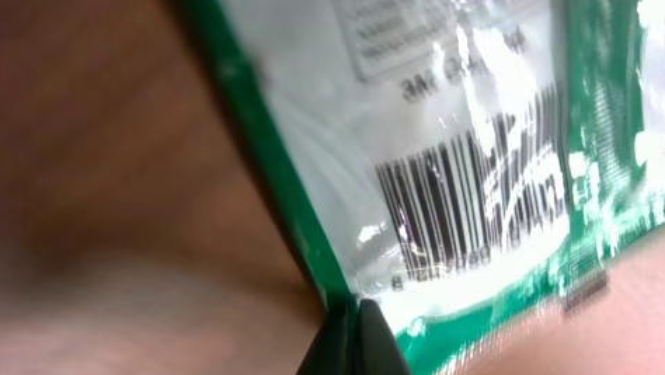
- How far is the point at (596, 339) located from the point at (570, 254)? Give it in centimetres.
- It comes to 4.4 centimetres.
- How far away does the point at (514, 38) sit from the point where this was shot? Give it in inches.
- Close to 3.7 inches.
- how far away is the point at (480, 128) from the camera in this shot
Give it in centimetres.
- It's 9.8 centimetres away.
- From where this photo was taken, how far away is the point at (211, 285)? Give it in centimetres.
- Around 8.6 centimetres.
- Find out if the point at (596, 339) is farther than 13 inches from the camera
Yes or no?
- No.
